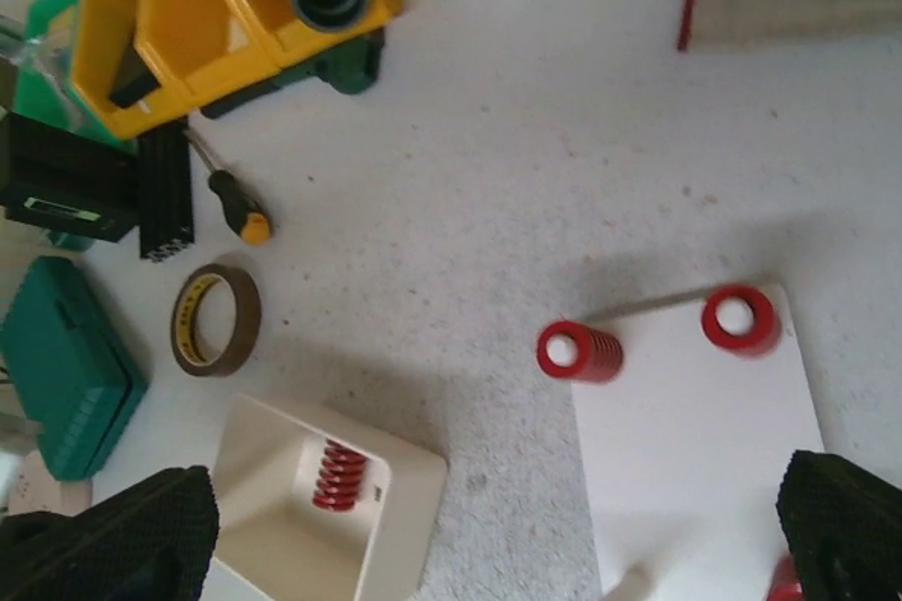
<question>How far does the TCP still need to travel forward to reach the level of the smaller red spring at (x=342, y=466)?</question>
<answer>22.4 cm.</answer>
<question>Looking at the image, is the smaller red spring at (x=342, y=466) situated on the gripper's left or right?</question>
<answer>Left.</answer>
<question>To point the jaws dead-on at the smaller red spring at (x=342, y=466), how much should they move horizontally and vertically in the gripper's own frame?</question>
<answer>9.8 cm left, 21.3 cm down.</answer>
